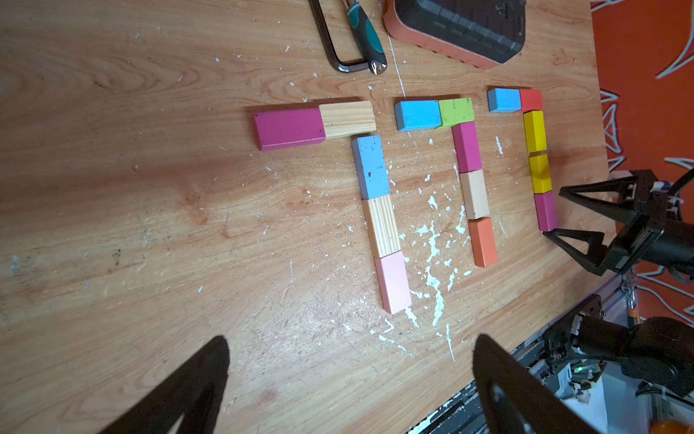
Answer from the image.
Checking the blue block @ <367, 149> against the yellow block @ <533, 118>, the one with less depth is the blue block.
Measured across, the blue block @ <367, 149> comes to 0.031 meters.
